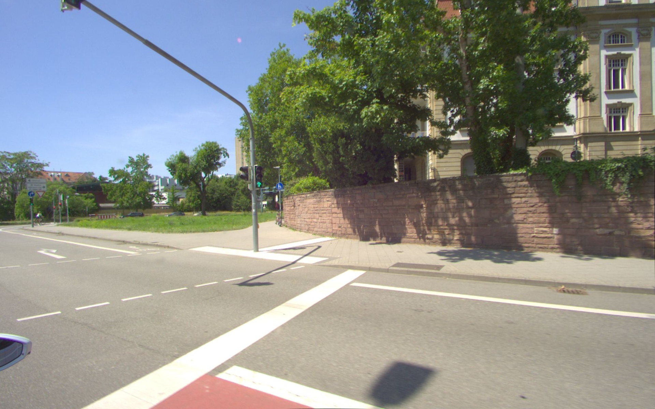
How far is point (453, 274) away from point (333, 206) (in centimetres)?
948

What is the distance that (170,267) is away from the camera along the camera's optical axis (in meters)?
9.58

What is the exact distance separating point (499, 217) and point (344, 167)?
604 cm

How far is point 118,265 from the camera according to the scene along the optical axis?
32.4ft

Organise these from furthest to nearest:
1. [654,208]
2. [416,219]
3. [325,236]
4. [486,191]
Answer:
1. [325,236]
2. [416,219]
3. [486,191]
4. [654,208]

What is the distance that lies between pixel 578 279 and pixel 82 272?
11.6 m

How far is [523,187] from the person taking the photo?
10.2 metres

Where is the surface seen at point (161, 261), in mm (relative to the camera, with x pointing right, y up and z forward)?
(-5289, -1563, 10645)

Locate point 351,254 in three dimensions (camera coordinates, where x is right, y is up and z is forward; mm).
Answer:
(799, -1414, 11210)

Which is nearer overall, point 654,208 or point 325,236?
point 654,208

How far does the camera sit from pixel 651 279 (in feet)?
21.9

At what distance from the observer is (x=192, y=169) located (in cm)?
4827

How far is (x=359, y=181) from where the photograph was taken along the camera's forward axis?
15.1 meters

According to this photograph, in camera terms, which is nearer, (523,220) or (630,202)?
(630,202)

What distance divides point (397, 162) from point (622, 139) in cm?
2248

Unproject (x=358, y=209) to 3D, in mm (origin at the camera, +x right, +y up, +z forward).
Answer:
(1352, 50, 15119)

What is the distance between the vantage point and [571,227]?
953 cm

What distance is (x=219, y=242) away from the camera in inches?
628

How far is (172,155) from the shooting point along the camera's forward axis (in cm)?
4942

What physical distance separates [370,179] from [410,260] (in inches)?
247

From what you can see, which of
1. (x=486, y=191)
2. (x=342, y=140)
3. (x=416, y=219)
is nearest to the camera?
(x=486, y=191)

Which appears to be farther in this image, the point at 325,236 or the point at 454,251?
the point at 325,236

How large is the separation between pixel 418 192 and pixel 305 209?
8.53 metres
